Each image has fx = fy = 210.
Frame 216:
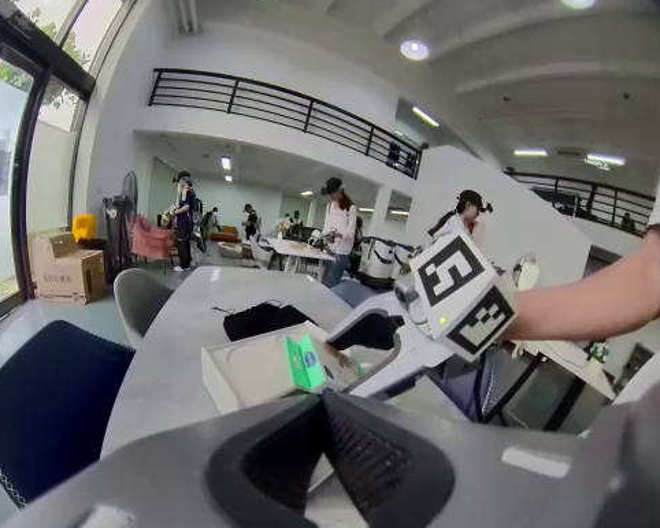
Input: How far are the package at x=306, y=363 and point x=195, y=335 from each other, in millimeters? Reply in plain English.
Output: Looks like 374 millimetres.
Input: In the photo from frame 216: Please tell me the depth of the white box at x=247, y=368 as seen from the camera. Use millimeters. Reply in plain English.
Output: It's 272 millimetres away.
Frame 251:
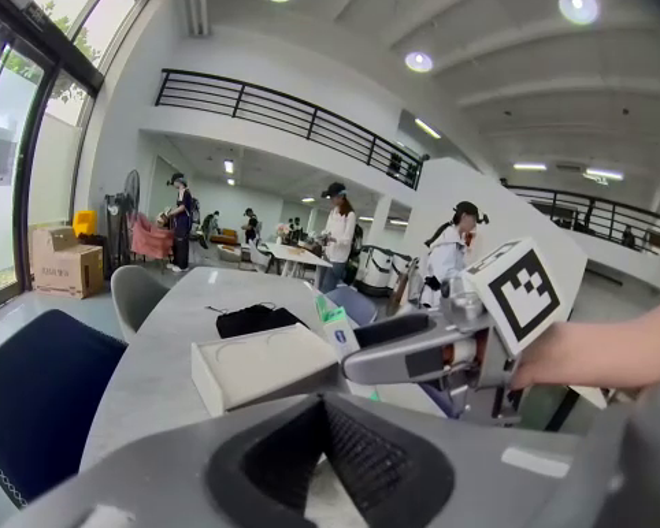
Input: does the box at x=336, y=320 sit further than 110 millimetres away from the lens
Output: Yes.
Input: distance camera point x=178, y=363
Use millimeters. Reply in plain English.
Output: Looks like 308 millimetres.
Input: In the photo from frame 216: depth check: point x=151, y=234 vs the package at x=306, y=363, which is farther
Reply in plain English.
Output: Probably point x=151, y=234.
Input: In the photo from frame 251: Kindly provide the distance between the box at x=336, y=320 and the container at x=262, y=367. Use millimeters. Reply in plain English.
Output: Around 202 millimetres.
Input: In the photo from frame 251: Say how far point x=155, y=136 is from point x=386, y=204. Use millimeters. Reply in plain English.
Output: Approximately 5165 millimetres.
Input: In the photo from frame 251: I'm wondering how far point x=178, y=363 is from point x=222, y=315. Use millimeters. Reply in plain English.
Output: About 193 millimetres, straight-line.
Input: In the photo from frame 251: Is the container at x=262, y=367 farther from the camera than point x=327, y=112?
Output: No.
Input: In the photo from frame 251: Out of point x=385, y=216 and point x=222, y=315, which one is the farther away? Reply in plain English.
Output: Point x=385, y=216 is deeper.
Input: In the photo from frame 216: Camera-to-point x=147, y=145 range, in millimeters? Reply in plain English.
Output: Roughly 2957 millimetres from the viewpoint.
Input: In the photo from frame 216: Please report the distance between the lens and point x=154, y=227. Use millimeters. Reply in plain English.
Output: It's about 2552 millimetres away.
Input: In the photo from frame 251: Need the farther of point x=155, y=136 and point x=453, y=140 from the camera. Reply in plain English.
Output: Point x=453, y=140 is deeper.
